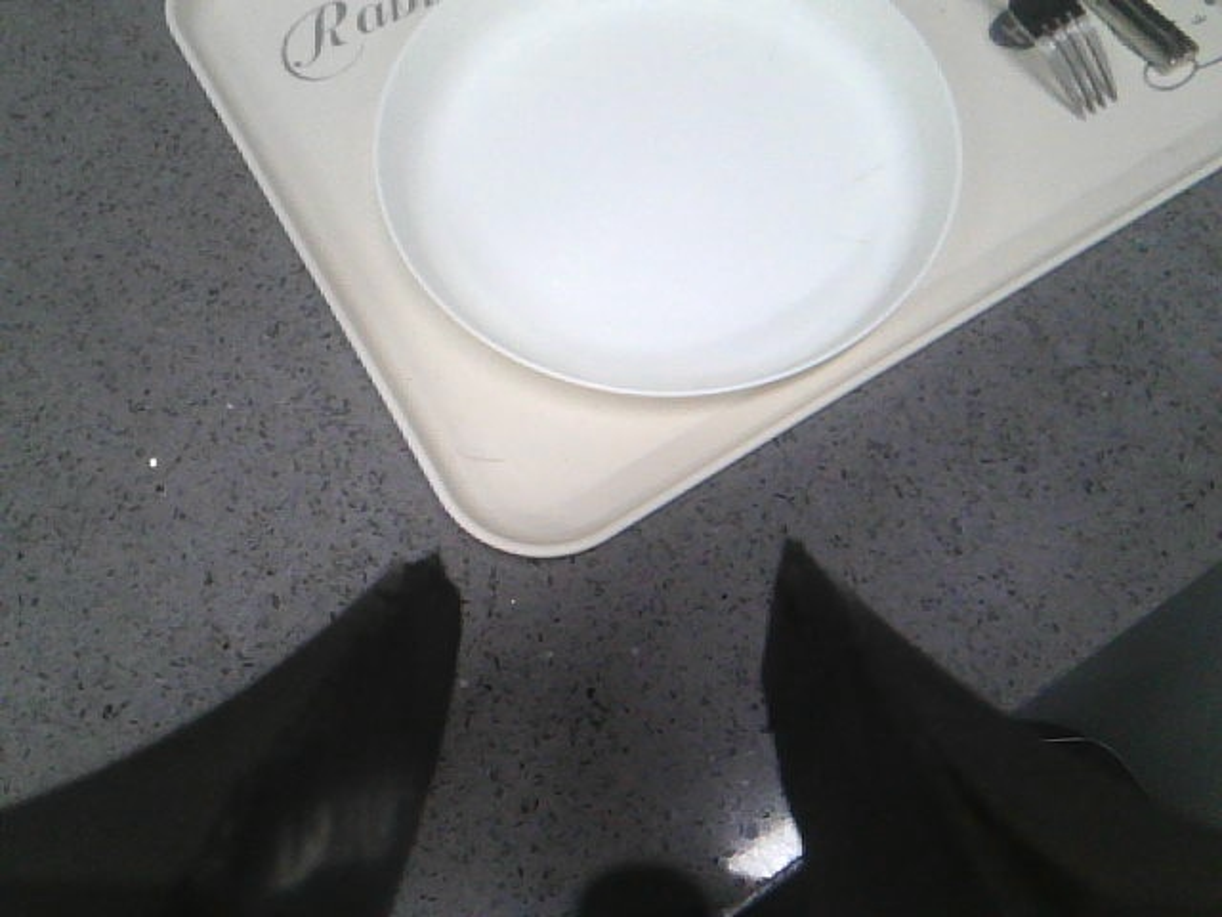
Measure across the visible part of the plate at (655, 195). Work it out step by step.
Real size ≈ 17.8 cm
Edge pixels: (380, 197), (955, 197)
Apparent size = 955 - 380 = 575 px
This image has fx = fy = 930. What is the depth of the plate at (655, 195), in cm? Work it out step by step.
Depth = focal length * real size / apparent size = 930 * 17.8 / 575 = 28.8 cm
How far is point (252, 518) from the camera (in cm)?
27.2
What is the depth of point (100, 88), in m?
0.34
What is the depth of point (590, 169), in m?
0.32
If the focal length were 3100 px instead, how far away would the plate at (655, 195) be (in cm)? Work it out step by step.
Depth = focal length * real size / apparent size = 3100 * 17.8 / 575 = 96.0 cm
